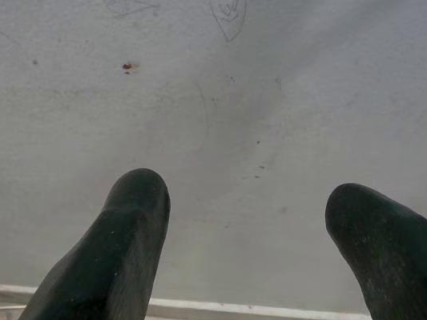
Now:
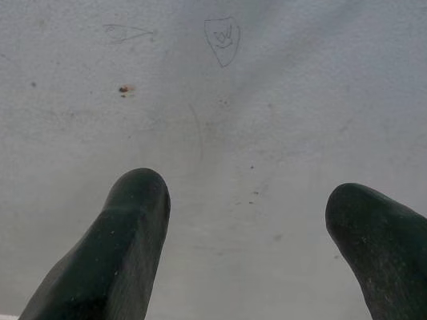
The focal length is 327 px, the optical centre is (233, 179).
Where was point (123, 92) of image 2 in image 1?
[127, 69]
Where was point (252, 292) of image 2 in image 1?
[258, 261]
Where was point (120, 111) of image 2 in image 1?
[124, 88]
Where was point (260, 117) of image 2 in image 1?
[267, 92]
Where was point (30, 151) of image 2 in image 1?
[35, 130]
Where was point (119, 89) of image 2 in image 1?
[123, 66]
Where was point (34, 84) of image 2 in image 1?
[35, 62]
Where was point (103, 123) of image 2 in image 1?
[108, 100]
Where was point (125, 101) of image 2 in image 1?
[129, 78]
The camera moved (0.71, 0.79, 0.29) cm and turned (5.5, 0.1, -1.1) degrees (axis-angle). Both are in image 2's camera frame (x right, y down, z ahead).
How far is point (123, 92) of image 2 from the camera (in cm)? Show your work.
Match in image 1: (127, 69)
Lens distortion: small
Without the rotation = (127, 69) rotated by (-5.5, -0.1, 1.1) degrees = (131, 101)
Disparity in y = 101 - 92 = 9 px, too small to triangulate
Depth by eye ≈ 33.3 cm
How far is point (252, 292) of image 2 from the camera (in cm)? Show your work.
Match in image 1: (258, 261)
Lens distortion: small
Without the rotation = (258, 261) rotated by (-5.5, -0.1, 1.1) degrees = (256, 296)
Disparity in x = 256 - 252 = 4 px, too small to triangulate
Depth by eye ≈ 56.1 cm
